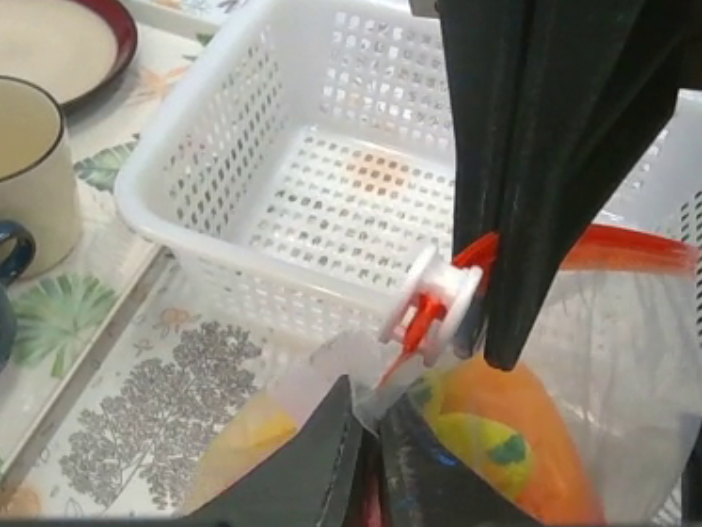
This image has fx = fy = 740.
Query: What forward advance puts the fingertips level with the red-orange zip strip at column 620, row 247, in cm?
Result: roughly 5.6 cm
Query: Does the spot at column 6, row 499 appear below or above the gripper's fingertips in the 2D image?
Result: below
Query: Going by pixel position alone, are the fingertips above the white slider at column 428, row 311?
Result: no
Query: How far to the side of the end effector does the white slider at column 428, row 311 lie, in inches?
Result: right: 0.4 in
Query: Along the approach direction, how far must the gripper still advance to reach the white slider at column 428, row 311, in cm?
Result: roughly 0.6 cm
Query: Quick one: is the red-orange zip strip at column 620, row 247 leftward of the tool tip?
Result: no
